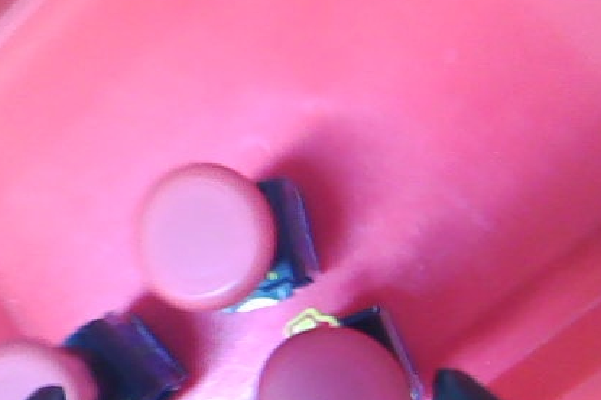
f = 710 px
Q1. How wide should I open the fingers to get around the red button located at (x=207, y=230)?
A) 7.6 centimetres
B) 3.5 centimetres
A1. B)

